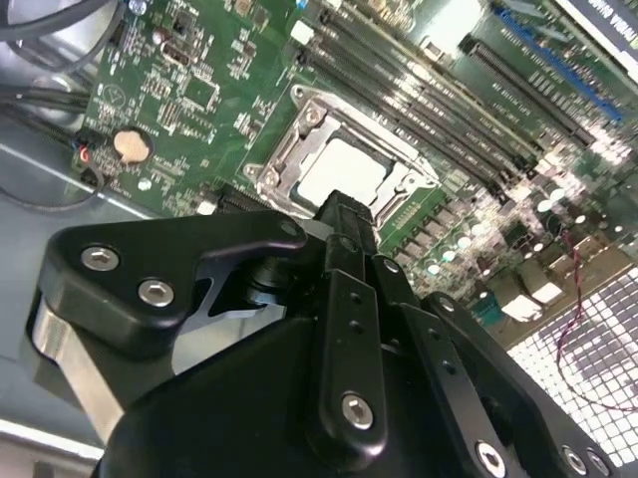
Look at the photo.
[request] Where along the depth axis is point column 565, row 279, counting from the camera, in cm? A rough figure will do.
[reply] 26 cm
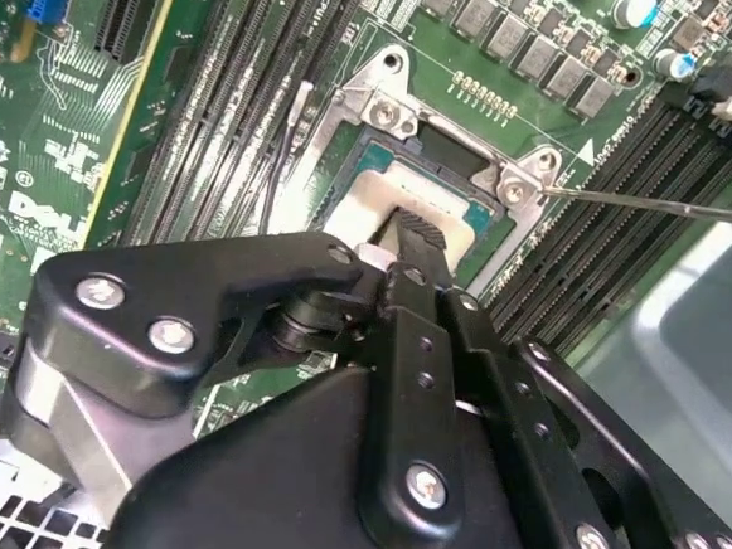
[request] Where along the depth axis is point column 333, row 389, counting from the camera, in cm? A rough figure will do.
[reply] 8 cm
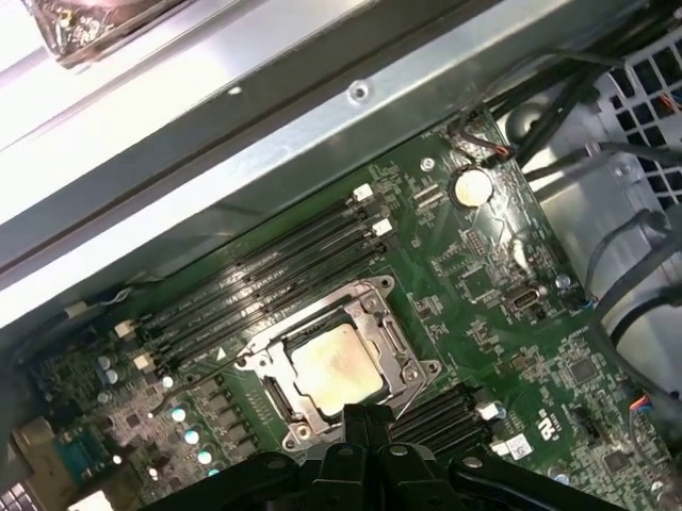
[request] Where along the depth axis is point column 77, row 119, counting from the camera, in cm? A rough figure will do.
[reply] 26 cm
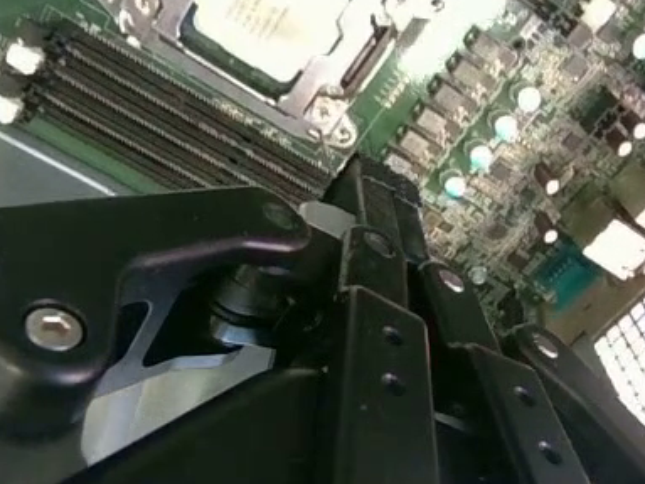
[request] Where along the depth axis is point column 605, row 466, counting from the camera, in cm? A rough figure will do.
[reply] 10 cm
